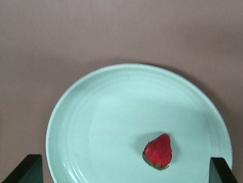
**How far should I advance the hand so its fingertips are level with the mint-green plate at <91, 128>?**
15.7 cm

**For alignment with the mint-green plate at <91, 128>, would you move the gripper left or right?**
Left

